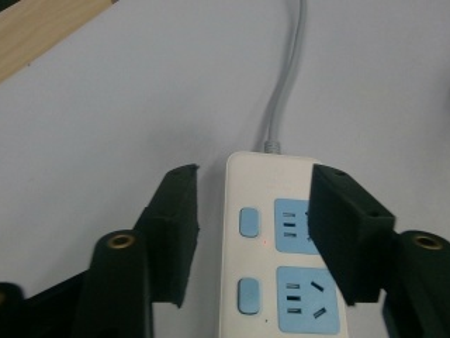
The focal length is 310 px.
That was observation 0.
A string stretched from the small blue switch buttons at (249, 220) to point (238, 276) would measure 34 millimetres.
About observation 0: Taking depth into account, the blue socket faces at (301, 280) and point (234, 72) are 191 millimetres apart.
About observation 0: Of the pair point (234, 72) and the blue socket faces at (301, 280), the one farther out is point (234, 72).
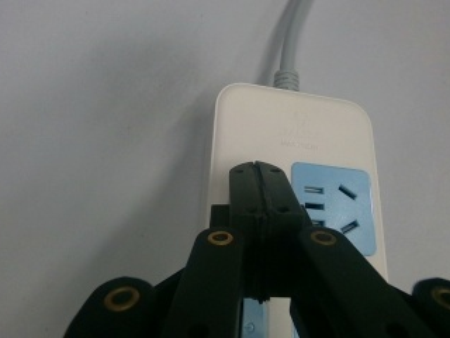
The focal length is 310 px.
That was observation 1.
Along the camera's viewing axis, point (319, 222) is 117 millimetres out.
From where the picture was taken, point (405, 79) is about 188 millimetres away.
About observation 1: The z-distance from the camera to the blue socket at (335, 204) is 119 millimetres.
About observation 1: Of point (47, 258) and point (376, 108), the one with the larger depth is point (376, 108).
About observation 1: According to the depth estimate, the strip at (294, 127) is 127 millimetres from the camera.
